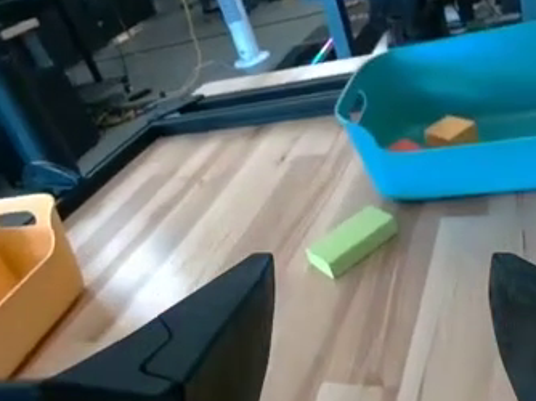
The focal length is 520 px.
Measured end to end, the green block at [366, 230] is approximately 6.3 centimeters.
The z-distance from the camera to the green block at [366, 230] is 36.3 centimeters.
